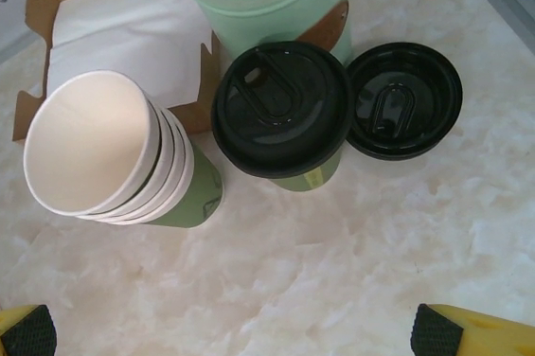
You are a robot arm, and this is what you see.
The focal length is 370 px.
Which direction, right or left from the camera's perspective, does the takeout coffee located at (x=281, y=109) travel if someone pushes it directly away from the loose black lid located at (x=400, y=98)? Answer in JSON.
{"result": "left"}
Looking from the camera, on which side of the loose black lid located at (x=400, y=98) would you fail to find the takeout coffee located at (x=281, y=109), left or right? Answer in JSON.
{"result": "right"}
